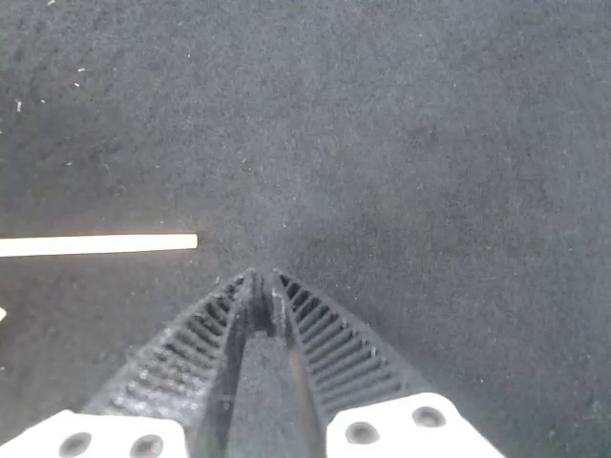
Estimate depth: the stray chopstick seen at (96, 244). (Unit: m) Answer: approximately 0.151 meters
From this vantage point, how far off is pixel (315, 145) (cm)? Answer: approximately 15.4 centimeters
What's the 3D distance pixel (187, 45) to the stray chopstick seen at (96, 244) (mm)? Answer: approximately 79 millimeters
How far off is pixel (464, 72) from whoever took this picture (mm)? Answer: approximately 156 millimeters
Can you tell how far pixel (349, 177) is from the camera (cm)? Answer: approximately 15.2 centimeters
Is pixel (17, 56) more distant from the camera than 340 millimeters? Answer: no
